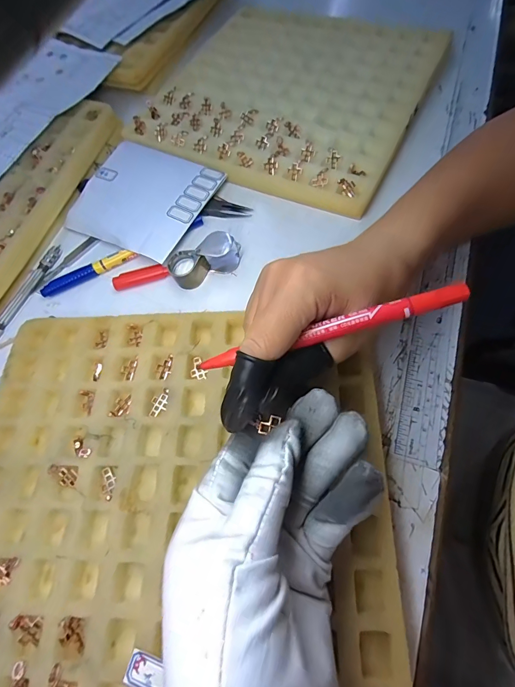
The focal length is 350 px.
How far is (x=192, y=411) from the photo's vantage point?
232mm

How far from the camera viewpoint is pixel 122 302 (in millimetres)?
293

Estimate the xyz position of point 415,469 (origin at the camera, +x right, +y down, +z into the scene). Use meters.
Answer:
(0.097, 0.077, 0.214)

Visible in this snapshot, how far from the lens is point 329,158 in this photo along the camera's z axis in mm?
307

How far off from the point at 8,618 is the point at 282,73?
0.507 meters

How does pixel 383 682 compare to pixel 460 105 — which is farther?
pixel 460 105

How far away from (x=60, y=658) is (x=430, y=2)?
1015 millimetres

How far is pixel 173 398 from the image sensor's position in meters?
0.237

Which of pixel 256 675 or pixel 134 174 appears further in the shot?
pixel 134 174

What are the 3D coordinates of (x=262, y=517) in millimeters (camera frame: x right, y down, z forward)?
(2, 68, 138)

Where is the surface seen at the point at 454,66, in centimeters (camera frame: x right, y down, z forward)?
(21.0, -29.5, 35.8)

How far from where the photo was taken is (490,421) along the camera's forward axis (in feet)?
1.419

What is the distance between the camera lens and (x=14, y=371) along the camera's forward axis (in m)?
0.259

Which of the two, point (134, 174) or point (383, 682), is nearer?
point (383, 682)

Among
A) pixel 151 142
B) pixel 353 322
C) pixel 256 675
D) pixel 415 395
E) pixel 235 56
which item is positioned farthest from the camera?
pixel 235 56

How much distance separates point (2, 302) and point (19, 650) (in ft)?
0.762

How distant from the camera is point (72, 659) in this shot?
0.620ft

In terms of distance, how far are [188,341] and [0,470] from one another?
0.146 m

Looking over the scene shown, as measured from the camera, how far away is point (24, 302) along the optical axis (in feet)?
0.974

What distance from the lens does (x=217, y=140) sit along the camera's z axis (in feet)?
1.093

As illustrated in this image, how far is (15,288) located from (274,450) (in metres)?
0.263

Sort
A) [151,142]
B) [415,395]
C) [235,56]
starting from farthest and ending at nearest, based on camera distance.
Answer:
1. [235,56]
2. [151,142]
3. [415,395]

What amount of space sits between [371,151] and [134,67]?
272 millimetres
